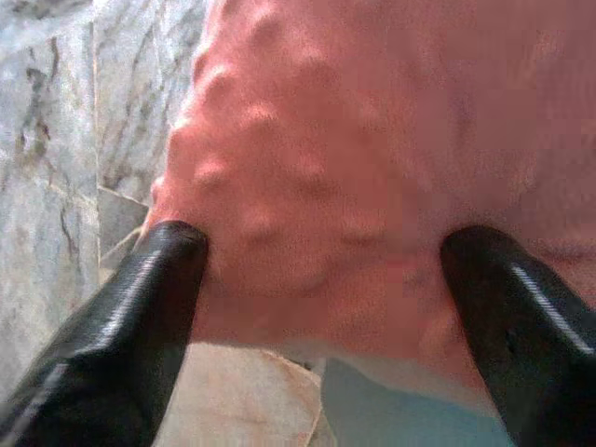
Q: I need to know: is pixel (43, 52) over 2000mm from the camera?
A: no
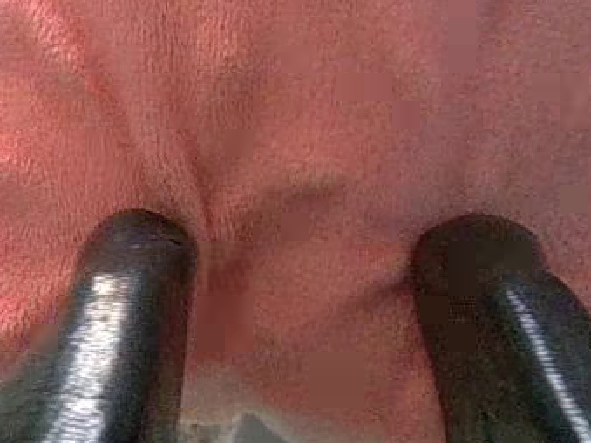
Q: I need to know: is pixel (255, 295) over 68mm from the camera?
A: yes
